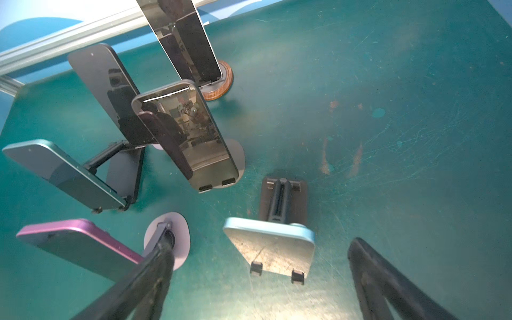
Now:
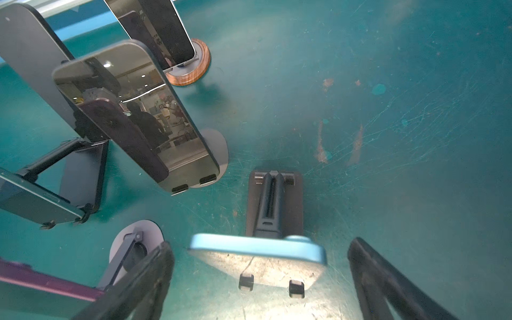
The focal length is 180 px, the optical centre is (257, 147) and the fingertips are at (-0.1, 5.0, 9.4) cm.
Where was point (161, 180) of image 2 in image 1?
[189, 178]
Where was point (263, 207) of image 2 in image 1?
[273, 207]
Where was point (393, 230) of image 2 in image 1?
[384, 236]
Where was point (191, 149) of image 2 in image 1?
[210, 152]
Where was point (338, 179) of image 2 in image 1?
[338, 188]
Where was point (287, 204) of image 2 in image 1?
[293, 207]
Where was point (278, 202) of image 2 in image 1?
[286, 204]
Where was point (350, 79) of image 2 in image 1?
[353, 102]
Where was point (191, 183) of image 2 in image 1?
[214, 183]
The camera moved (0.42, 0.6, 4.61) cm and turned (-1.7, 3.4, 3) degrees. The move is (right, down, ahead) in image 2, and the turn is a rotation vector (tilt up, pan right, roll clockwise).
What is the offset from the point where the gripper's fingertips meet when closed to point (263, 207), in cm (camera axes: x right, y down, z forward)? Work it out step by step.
Match in image 1: (273, 207)
Lens distortion: small
Corrected for the turn = (273, 207) rotated by (1.7, -3.4, -3) degrees = (265, 200)
Disparity in y = 200 - 207 = -7 px, too small to triangulate
Depth ≈ 17.8 cm
Right of the camera ≈ 0.6 cm
Down from the camera ≈ 5.6 cm
Offset = (right, down, depth) - fingertips = (0.6, 5.6, 17.8) - (-0.1, 5.0, 9.4) = (0.7, 0.6, 8.4) cm
Between the fingers? no
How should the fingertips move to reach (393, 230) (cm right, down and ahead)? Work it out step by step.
Match in image 1: (384, 236)
Lens distortion: small
Corrected for the turn = (384, 236) rotated by (1.7, -3.4, -3) degrees = (371, 220)
Disparity in x = 371 - 393 = -22 px
Pixels from centre = 371 - 257 = 114 px
Depth = (focal length × move right - pixels from centre × move ahead) / disparity = (180 × 0.42 - 114 × 4.61) / (-22) = (75.6 - 525.54) / (-22) = -449.94 / (-22) = 20.5 cm
Right of the camera ≈ 15.6 cm
Down from the camera ≈ 9.0 cm
Offset = (right, down, depth) - fingertips = (15.6, 9.0, 20.5) - (-0.1, 5.0, 9.4) = (15.7, 4.0, 11.1) cm
Between the fingers? no
